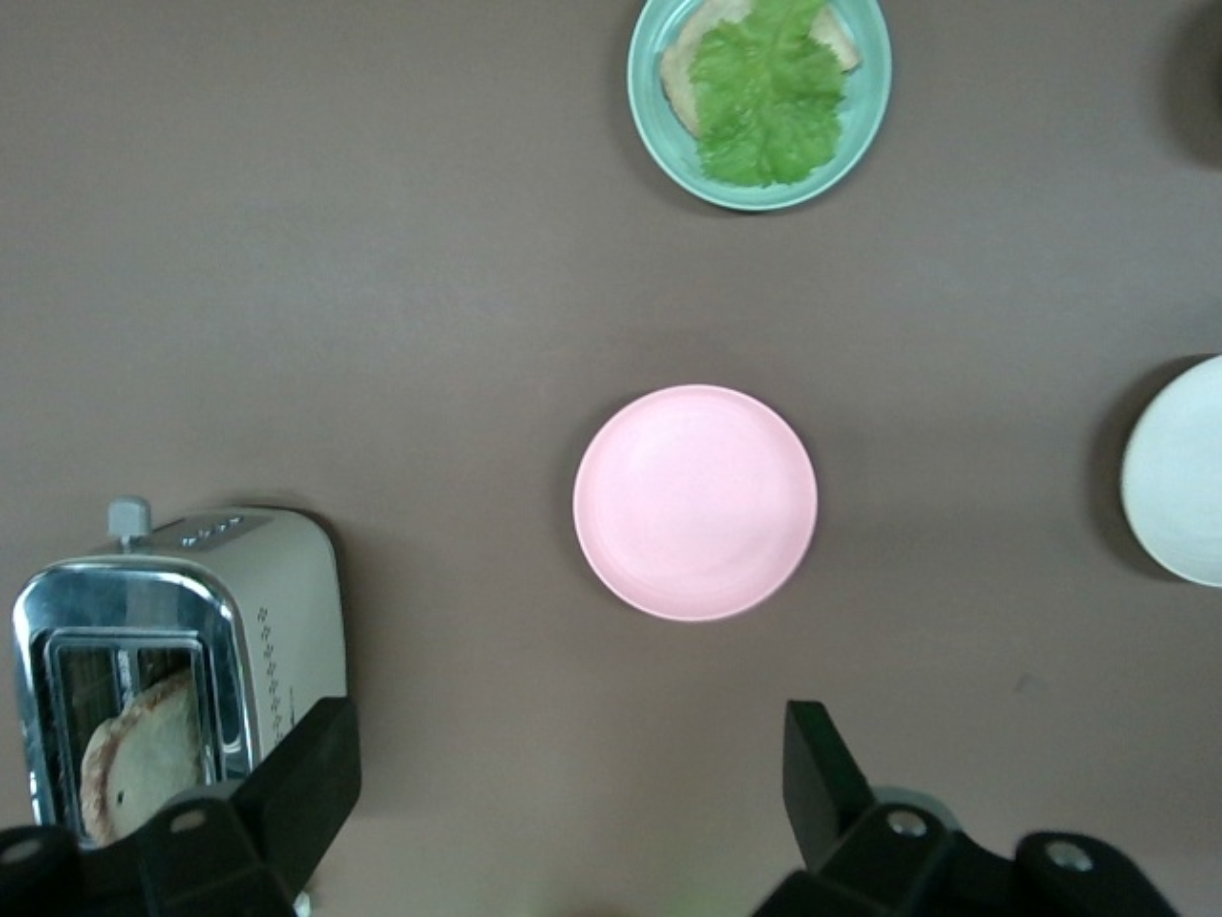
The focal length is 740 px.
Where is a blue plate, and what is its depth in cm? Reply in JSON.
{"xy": [867, 86], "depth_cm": 57.3}
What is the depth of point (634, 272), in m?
0.608
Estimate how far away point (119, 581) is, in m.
0.464
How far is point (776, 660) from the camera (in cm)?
65.5
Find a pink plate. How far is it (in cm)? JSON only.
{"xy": [694, 495], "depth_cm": 62.8}
